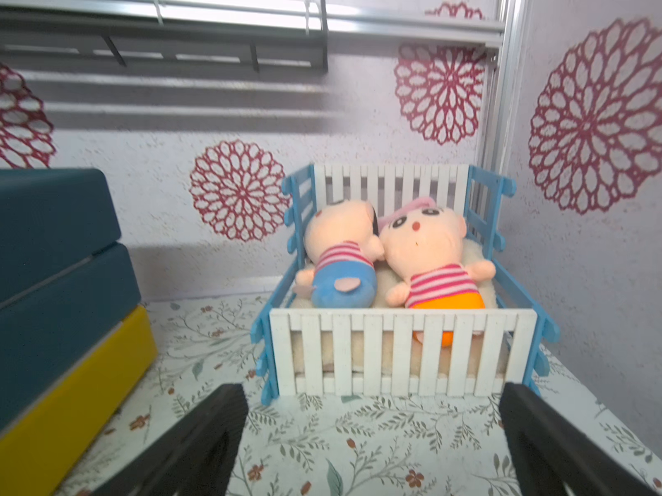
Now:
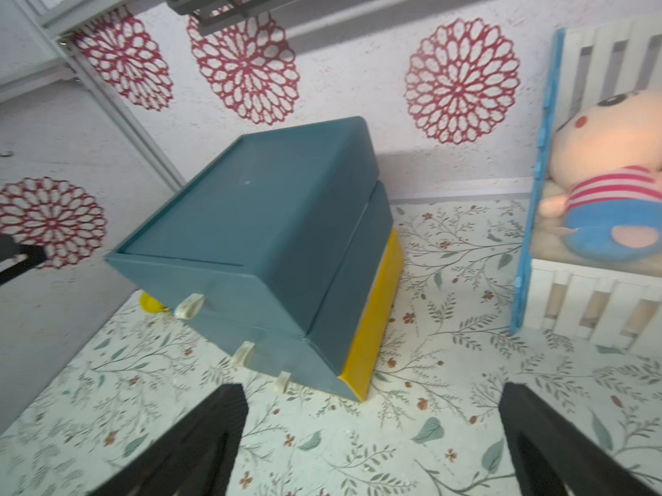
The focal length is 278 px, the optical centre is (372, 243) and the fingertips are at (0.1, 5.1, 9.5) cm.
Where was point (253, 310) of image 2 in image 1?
out of view
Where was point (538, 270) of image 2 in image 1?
[274, 316]
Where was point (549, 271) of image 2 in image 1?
[283, 315]
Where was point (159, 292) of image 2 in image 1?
out of view
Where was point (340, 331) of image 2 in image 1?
out of view
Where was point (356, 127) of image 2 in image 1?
[88, 172]
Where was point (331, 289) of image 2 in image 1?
out of view
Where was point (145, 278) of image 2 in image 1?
out of view
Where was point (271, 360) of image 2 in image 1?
out of view
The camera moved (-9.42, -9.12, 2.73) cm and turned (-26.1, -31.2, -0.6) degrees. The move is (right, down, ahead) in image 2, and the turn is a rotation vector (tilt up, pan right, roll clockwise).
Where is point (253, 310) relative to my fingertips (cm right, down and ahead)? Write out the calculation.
Same point in image 1: out of view, so can't triangulate
Depth ≈ 21.8 cm
Right of the camera ≈ -9.3 cm
Down from the camera ≈ 4.9 cm
Offset = (right, down, depth) - fingertips = (-9.3, 4.9, 21.8) - (0.1, 5.1, 9.5) = (-9.4, -0.2, 12.3) cm
Would the fingertips close on that exact spot? no
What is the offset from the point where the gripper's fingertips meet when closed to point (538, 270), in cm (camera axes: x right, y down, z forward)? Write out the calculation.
Same point in image 1: (274, 316)
Lens distortion: small
Without the rotation = (274, 316) rotated by (26.1, 31.2, 0.6) degrees = (433, 183)
Parallax in x = 433 - 538 = -105 px
Pixels from centre = 433 - 372 = 61 px
Depth = (focal length × move right - pixels from centre × move ahead) / parallax = (278 × (-9.42) - 61 × 2.73) / (-105) = (-2618.76 - 166.53) / (-105) = -2785.29 / (-105) = 26.5 cm
Right of the camera ≈ 15.8 cm
Down from the camera ≈ 2.4 cm
Offset = (right, down, depth) - fingertips = (15.8, 2.4, 26.5) - (0.1, 5.1, 9.5) = (15.7, -2.7, 17.0) cm
Would the fingertips close on that exact spot? no
